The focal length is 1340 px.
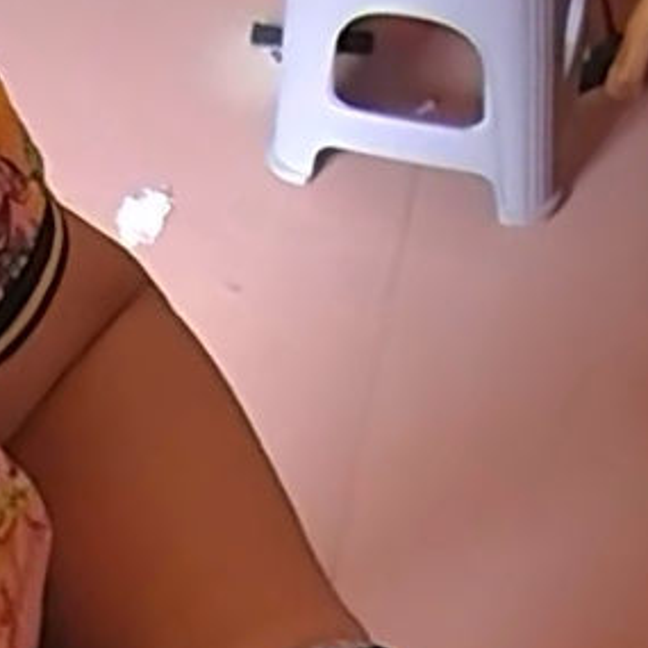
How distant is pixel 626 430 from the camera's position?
58.40 inches

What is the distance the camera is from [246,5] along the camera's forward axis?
2337mm

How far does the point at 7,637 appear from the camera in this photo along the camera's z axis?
26.8 centimetres

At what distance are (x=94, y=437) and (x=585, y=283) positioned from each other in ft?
4.049

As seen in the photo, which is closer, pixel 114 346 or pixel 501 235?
pixel 114 346

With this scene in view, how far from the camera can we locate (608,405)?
4.891ft

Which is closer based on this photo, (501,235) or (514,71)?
(514,71)

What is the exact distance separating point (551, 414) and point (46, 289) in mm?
1243

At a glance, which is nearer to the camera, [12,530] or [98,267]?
[12,530]

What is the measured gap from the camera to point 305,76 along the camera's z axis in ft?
4.411

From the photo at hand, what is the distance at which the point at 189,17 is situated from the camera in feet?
7.729

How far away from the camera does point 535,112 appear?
1.237 meters

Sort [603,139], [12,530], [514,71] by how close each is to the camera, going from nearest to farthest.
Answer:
[12,530], [514,71], [603,139]

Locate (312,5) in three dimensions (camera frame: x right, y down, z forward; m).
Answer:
(-0.011, -0.309, 1.281)

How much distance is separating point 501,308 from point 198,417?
1.223 metres

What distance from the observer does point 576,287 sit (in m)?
1.515

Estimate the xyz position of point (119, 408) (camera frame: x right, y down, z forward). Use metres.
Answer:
(-0.051, 0.021, 0.340)

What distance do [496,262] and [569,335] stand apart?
0.119 metres

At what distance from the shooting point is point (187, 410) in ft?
1.155

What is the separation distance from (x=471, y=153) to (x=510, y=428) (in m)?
0.370

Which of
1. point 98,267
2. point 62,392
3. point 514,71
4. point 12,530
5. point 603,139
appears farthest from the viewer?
point 603,139

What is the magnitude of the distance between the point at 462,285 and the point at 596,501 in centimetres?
28.7

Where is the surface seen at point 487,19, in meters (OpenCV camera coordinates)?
(0.147, -0.273, 1.179)
